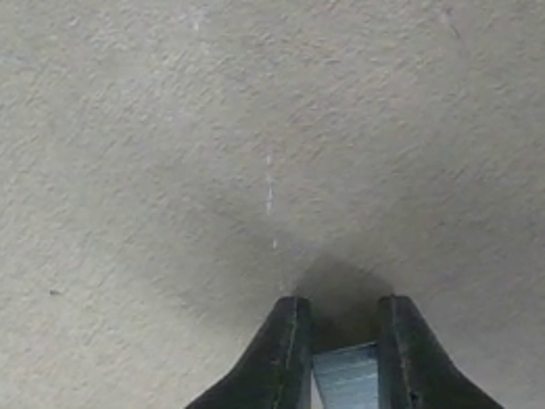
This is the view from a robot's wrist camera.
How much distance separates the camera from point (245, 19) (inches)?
Estimated at 5.1 in.
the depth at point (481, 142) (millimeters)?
Roughly 135 mm from the viewpoint.
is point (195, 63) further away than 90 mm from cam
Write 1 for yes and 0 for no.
1
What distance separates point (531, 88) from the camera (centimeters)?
It's 13.0 cm away.
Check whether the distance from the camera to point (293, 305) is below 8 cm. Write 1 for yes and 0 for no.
0
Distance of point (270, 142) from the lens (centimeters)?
Somewhere near 13.8 cm.
